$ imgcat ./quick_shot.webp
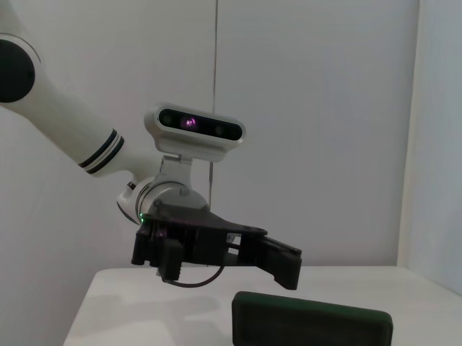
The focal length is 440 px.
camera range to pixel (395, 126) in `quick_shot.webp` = 759 millimeters
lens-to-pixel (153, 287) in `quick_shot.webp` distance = 644 millimeters
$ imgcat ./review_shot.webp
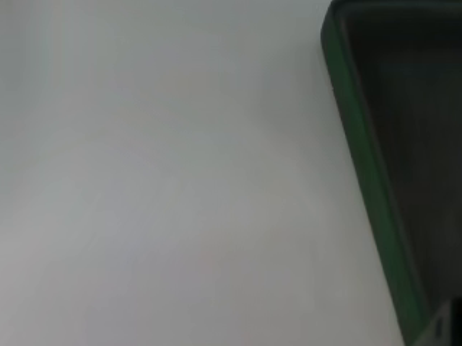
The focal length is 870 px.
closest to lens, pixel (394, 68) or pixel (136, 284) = pixel (136, 284)
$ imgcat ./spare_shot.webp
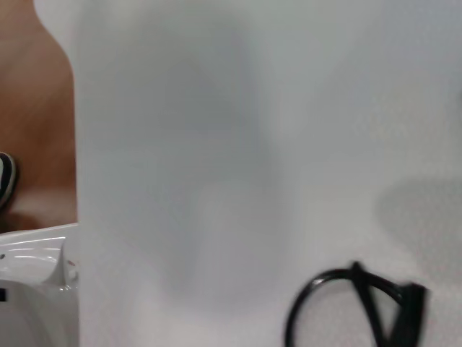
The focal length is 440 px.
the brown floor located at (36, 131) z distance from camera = 1124 millimeters
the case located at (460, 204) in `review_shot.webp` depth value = 274 millimeters
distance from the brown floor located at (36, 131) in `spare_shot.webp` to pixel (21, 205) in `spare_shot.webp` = 192 millimeters
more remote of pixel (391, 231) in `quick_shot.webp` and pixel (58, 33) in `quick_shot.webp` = pixel (391, 231) in `quick_shot.webp`
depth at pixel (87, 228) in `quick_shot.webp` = 683 millimeters
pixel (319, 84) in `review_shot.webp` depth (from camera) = 305 millimeters
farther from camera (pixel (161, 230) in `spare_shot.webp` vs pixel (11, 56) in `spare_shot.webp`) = pixel (11, 56) in `spare_shot.webp`
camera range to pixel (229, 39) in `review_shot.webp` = 309 millimeters
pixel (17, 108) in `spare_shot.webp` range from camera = 1145 millimeters
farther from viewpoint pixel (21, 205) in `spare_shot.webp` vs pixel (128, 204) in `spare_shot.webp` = pixel (21, 205) in `spare_shot.webp`
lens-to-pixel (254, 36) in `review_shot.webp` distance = 311 millimeters
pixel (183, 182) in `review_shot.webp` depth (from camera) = 272 millimeters
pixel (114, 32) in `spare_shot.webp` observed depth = 261 millimeters
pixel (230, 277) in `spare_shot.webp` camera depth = 222 millimeters
